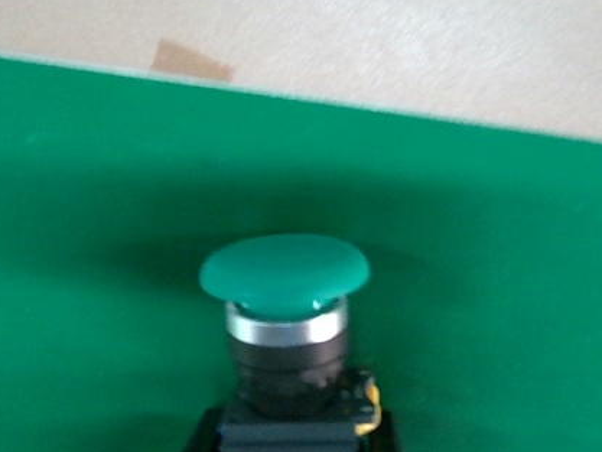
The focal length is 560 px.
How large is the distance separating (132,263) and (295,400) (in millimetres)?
56

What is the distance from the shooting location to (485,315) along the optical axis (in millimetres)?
145

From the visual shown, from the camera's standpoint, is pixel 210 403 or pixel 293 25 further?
pixel 293 25

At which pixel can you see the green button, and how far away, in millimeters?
(286, 270), 131 millimeters

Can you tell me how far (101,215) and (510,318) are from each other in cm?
11.1

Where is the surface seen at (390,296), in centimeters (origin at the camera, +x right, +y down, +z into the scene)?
(2.4, 1.9, 14.6)

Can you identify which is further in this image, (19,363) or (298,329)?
(19,363)

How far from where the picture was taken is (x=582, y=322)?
143 millimetres

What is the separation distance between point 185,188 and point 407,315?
0.07 meters

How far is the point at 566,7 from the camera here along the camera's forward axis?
0.19m

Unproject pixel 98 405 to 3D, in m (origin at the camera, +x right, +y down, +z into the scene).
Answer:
(-0.056, 0.050, 0.158)

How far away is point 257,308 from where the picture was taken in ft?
0.42

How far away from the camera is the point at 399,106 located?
206 millimetres

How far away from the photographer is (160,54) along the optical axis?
0.21 meters

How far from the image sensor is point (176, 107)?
0.14 metres

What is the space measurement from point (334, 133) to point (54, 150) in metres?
0.07

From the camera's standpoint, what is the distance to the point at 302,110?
14.0 centimetres
